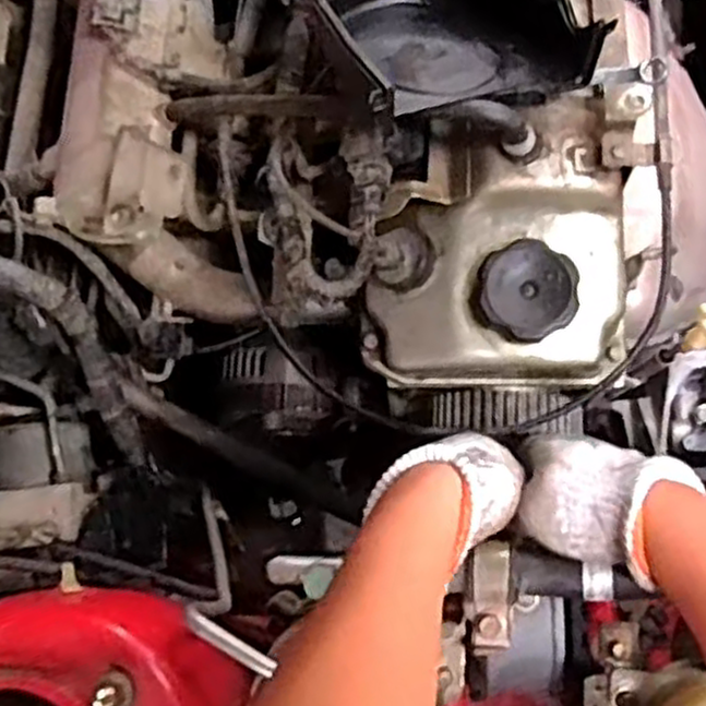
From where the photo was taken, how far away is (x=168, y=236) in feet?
2.246

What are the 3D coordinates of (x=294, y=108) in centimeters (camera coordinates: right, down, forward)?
(-3.8, -16.2, 54.3)

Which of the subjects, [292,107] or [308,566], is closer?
[308,566]

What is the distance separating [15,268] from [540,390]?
354 millimetres

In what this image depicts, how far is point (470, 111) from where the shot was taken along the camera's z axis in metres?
0.493

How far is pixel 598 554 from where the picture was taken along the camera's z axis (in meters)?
0.444

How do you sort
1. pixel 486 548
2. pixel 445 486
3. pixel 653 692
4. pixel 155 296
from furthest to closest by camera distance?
1. pixel 155 296
2. pixel 653 692
3. pixel 486 548
4. pixel 445 486

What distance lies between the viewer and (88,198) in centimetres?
56.5

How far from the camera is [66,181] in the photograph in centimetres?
56.9

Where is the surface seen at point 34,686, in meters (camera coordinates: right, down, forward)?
(-0.156, 0.165, 0.444)

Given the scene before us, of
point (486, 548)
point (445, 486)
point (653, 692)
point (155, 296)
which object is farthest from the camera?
point (155, 296)

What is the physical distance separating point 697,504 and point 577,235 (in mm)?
201

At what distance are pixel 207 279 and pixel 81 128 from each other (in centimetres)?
16.0

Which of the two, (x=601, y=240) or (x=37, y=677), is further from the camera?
(x=601, y=240)

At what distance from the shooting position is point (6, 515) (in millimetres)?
585

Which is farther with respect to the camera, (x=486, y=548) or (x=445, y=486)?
(x=486, y=548)

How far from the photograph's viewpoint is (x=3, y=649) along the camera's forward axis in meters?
0.457

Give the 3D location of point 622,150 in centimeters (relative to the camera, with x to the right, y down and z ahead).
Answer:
(17.4, -13.1, 50.7)

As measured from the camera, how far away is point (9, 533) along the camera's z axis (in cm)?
57.3

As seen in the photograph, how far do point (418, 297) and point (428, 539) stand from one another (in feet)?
0.637

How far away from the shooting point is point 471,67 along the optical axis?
0.512 m

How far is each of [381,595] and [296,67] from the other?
1.266 ft

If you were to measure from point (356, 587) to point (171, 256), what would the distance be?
0.381 m
